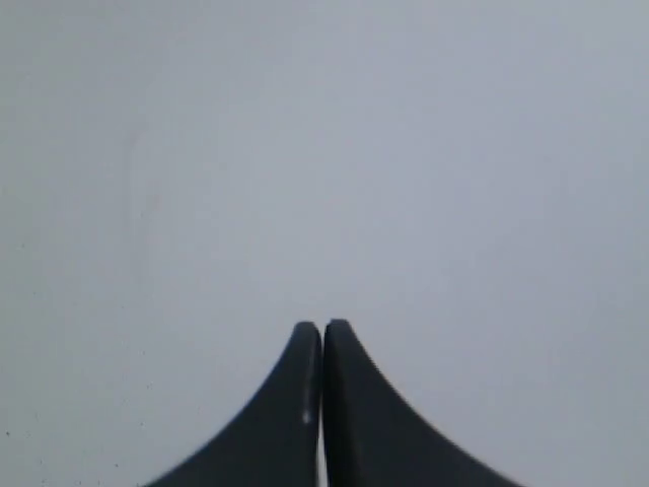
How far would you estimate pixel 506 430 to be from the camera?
306 millimetres

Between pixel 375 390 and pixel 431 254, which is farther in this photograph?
pixel 431 254

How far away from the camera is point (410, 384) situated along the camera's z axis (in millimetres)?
312

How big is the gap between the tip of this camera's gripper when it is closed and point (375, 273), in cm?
20.6

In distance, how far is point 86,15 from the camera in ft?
1.19

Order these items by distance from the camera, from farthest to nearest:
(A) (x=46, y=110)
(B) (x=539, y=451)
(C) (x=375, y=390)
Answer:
1. (A) (x=46, y=110)
2. (B) (x=539, y=451)
3. (C) (x=375, y=390)

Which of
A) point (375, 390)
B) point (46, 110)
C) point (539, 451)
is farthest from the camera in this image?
point (46, 110)

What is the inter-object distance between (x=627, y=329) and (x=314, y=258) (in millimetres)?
202

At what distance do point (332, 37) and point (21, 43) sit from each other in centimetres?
22.0

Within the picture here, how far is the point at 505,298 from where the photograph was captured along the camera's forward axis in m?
0.32

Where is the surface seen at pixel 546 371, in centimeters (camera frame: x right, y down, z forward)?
(13.9, 9.3, 31.4)

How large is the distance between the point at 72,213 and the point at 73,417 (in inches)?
5.00

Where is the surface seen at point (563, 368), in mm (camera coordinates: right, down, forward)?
(149, 91, 314)

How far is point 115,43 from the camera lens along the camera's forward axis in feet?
1.17

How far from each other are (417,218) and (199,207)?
0.14 meters

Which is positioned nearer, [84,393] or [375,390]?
[375,390]

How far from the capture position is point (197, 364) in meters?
0.31

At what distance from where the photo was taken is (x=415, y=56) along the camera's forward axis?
13.95 inches

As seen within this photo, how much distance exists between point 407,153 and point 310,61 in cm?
9.5

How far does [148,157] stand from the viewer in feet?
1.11

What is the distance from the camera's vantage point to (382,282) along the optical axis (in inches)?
12.70

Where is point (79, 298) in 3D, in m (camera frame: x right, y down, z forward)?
(-0.154, 0.048, 0.319)

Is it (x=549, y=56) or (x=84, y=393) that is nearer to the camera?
(x=84, y=393)

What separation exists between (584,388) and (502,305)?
6.8 cm

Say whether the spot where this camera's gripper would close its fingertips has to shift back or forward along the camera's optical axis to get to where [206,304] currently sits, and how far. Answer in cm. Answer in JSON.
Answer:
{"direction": "forward", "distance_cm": 19.8}

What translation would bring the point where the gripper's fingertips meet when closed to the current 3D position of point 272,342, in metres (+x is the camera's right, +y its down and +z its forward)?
(-0.031, 0.043, 0.194)

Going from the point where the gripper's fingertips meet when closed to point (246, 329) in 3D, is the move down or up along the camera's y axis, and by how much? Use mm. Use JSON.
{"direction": "down", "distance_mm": 35}
